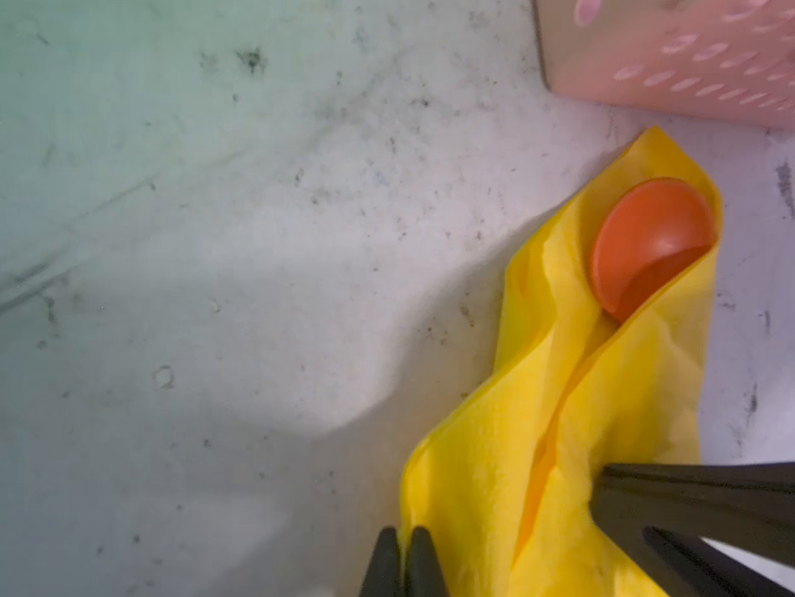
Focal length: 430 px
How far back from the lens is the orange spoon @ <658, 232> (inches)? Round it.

Roughly 6 inches

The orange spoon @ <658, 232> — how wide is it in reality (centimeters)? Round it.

Roughly 3 centimeters

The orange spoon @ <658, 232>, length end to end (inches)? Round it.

Roughly 2 inches

